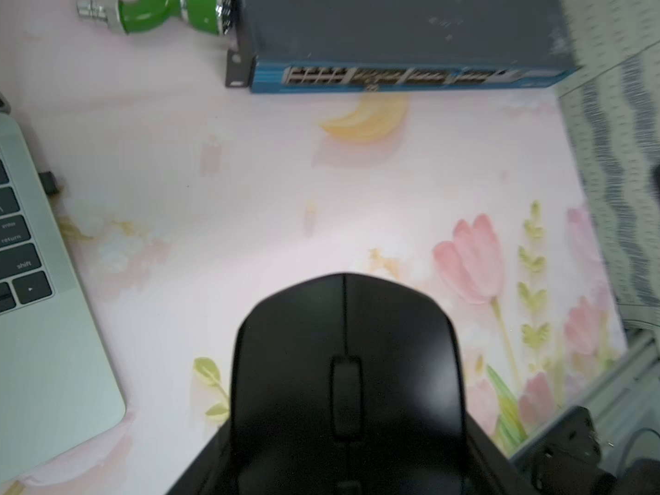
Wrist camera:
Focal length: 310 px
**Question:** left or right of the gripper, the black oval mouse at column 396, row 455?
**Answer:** right

